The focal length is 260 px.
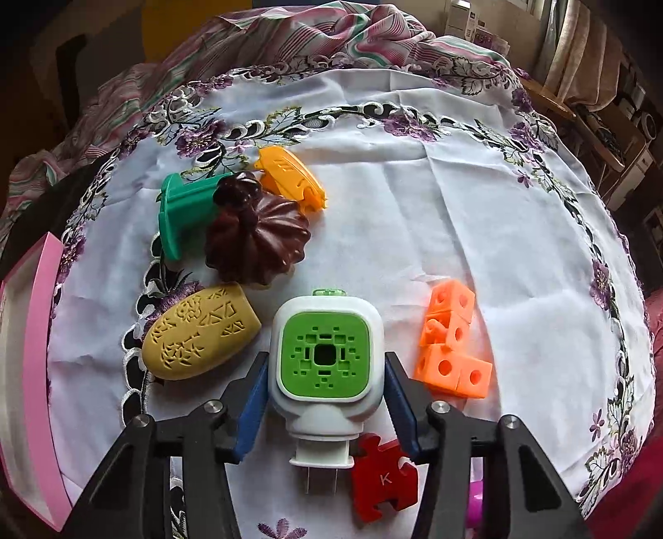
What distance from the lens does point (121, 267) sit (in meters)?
0.16

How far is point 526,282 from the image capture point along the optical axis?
15.4cm

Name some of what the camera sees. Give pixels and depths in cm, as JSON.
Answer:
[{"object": "flange", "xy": [187, 210], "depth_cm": 14.8}, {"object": "cloth", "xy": [414, 199], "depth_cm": 18.2}, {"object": "dark brown fluted plastic mould", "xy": [257, 236], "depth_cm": 13.0}]

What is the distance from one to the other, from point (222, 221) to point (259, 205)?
0.93 inches

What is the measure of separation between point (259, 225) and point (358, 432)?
0.370 feet

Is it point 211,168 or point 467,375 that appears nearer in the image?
point 467,375

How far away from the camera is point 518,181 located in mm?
199

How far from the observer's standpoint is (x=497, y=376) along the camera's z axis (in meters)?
0.13

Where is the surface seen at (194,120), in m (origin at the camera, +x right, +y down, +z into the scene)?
(-0.172, -0.222, 0.246)

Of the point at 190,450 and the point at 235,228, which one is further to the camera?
the point at 235,228

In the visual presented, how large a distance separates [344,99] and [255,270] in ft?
0.84

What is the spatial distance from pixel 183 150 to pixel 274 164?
143 millimetres

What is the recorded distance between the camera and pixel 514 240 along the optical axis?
169 mm

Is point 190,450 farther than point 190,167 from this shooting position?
No

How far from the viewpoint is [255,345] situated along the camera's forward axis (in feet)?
0.46

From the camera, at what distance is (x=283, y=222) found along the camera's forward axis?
0.14m

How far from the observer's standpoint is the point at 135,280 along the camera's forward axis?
15.7 cm

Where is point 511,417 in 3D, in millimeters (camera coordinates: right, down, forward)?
(66, 45, 64)
